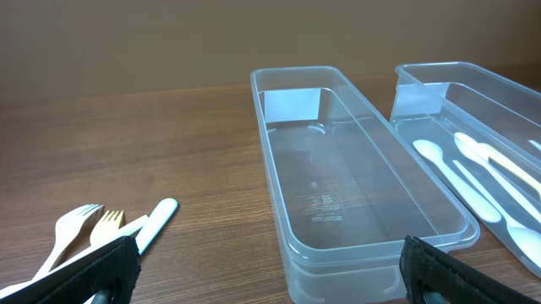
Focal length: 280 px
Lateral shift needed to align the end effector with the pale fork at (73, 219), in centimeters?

Left: 21.0 cm.

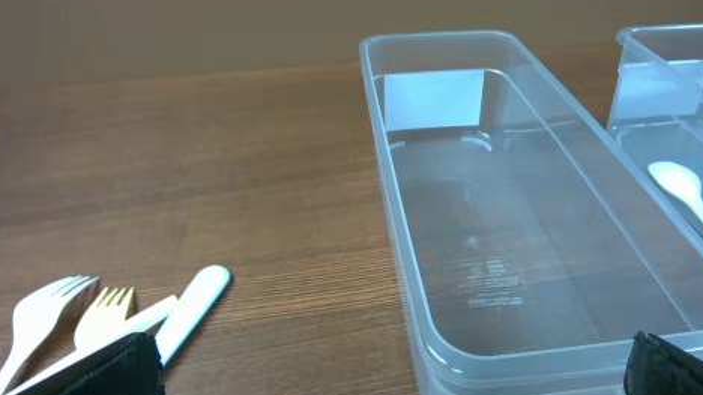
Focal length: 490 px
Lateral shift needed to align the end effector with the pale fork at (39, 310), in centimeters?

Left: 21.0 cm.

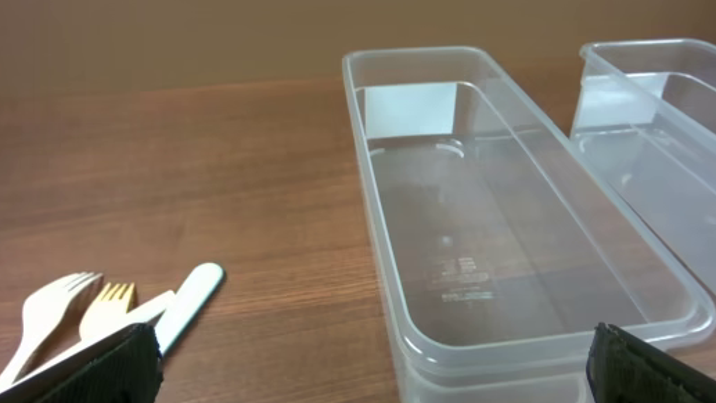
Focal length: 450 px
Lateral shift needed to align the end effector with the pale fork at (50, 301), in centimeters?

Left: 21.1 cm.

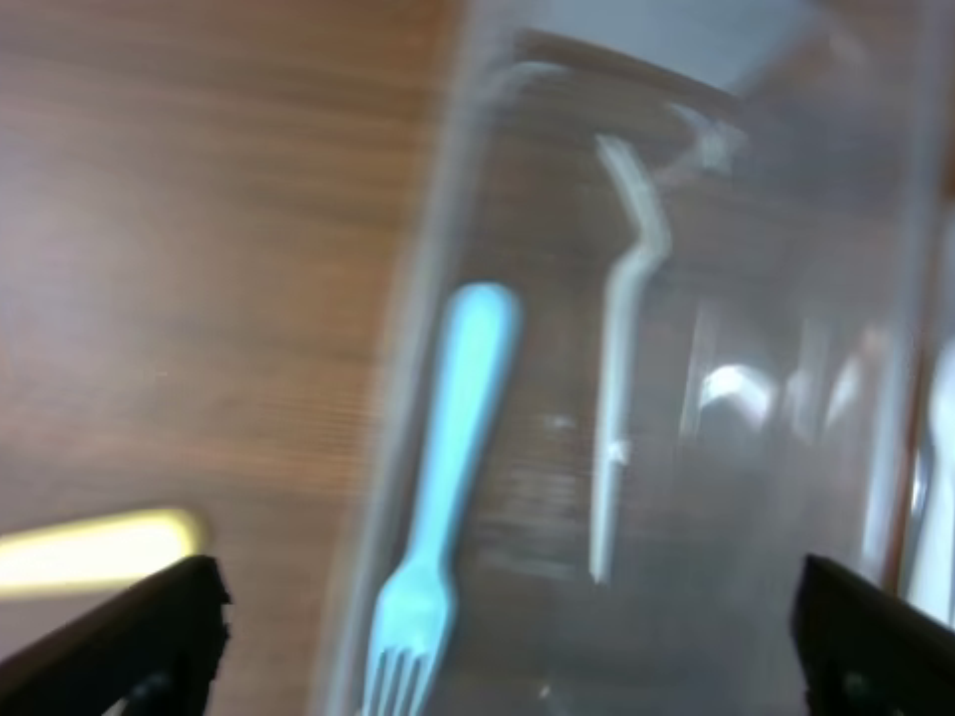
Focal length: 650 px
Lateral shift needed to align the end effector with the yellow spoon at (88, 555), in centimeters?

Left: 14.4 cm.

